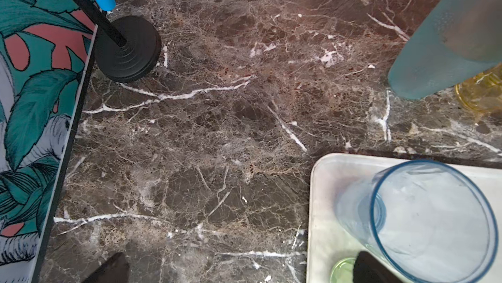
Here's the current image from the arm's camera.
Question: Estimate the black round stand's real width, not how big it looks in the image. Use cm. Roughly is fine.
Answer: About 11 cm

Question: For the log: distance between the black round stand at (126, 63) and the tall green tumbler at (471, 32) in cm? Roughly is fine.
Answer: About 44 cm

